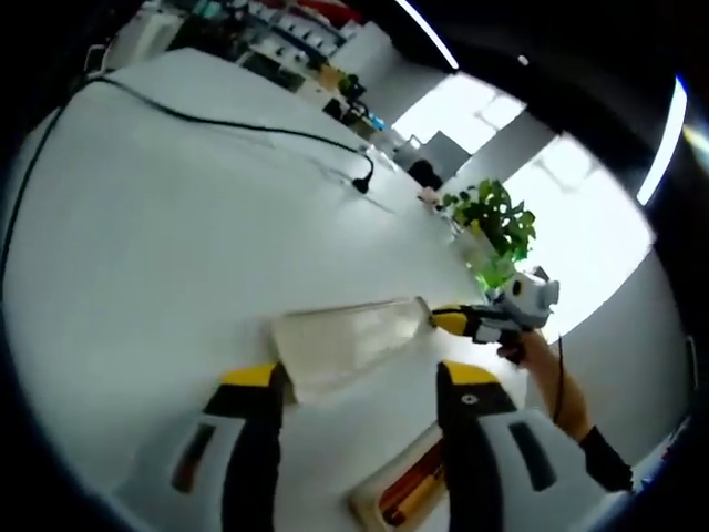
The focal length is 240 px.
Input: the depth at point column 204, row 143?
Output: Roughly 184 millimetres.
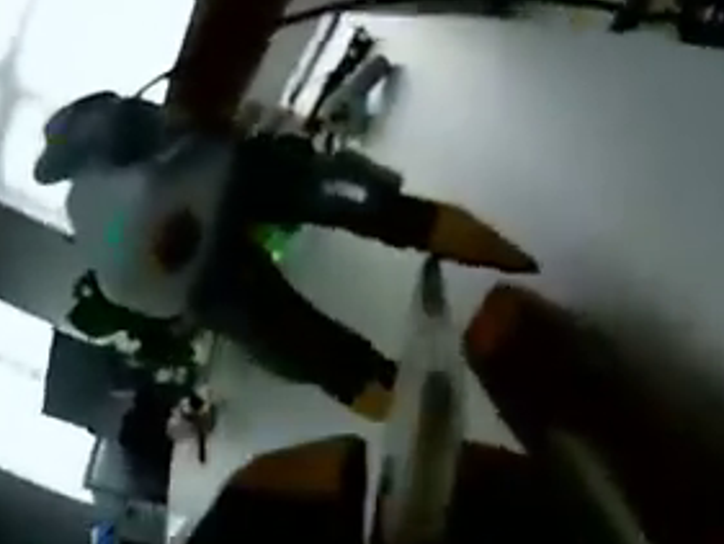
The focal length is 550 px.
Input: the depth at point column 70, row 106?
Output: Roughly 180 millimetres.
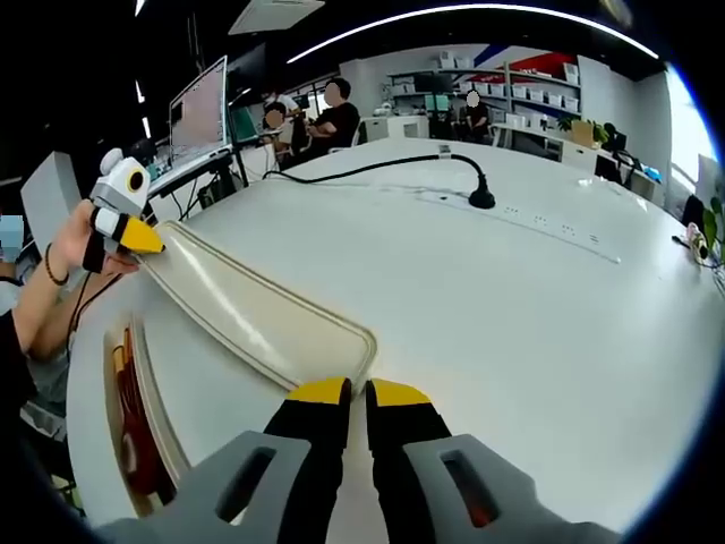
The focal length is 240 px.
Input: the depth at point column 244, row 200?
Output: Roughly 445 millimetres.
